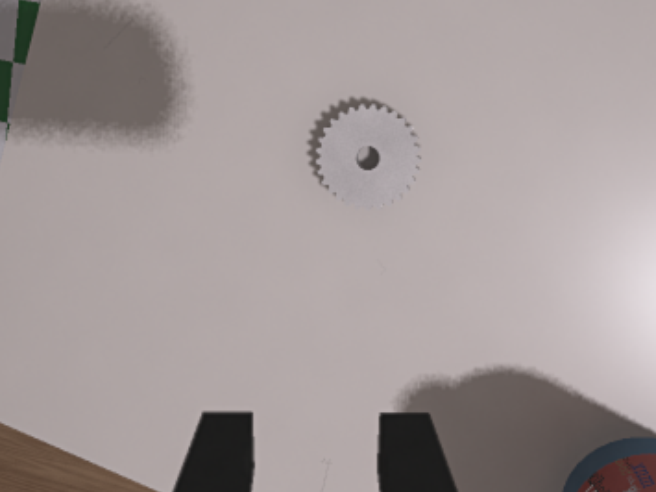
**distance camera the gear at <348, 165>
[1] 0.189 m [2] 0.415 m [3] 0.280 m [4] 0.615 m**
3

**What distance is point <239, 130> from the camera at?
[1] 2.128 m [2] 0.568 m [3] 1.100 m [4] 0.294 m**
4

**Could you estimate how far point <449, 343> is from the camera?
[1] 0.619 m [2] 0.298 m**
2

**What's the depth to point <366, 468>?
[1] 0.543 m [2] 0.313 m**
2

**0.6 m: is point <466, 237> farther than that from the camera?
[1] No [2] Yes**
1

**Is point <152, 418> at less than 0.1 m from the camera?
[1] No [2] Yes**
1

**If I'm looking through this camera, how far away is point <422, 191>?
[1] 0.864 m [2] 1.496 m [3] 0.499 m [4] 0.288 m**
4

**What is the depth value of point <398, 344>?
[1] 0.543 m [2] 0.980 m [3] 0.301 m [4] 0.167 m**
3

